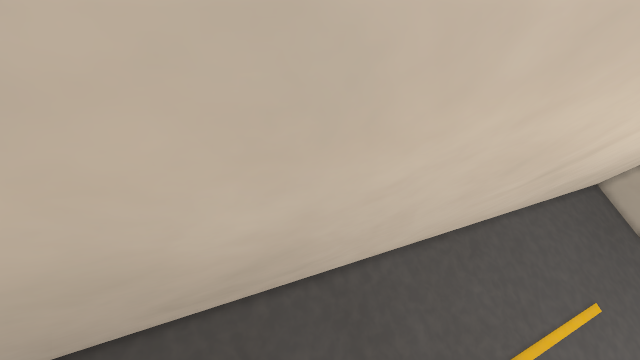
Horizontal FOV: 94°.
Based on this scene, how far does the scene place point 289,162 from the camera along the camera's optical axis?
266 mm

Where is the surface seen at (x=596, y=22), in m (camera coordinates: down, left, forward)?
(-0.125, -0.219, 0.235)

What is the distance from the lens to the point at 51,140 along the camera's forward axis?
0.16 m

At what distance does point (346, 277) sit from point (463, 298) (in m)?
0.51

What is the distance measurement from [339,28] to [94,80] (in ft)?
0.39

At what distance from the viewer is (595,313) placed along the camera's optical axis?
1.38 metres

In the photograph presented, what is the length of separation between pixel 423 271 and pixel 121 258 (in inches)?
44.55

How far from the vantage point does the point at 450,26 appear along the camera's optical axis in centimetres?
18.3

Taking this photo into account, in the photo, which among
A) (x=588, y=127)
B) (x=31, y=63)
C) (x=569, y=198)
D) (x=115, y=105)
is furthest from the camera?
(x=569, y=198)

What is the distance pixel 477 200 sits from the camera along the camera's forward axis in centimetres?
83.2

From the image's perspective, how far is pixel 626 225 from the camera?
181.9 cm

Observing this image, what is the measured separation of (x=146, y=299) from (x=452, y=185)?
0.60m

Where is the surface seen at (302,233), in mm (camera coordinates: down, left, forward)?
(90, 29, 499)

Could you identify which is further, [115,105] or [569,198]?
[569,198]

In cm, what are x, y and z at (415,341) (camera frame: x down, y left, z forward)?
(57.7, -34.1, 106.3)

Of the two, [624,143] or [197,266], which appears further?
[624,143]

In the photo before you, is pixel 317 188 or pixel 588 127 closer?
pixel 317 188

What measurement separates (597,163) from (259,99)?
1.29m

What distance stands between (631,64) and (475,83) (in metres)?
0.24

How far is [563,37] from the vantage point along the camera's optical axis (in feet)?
0.78

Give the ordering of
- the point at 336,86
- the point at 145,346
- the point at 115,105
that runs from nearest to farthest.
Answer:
the point at 115,105, the point at 336,86, the point at 145,346

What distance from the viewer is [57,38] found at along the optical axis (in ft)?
0.38

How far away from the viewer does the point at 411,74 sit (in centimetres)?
21.3
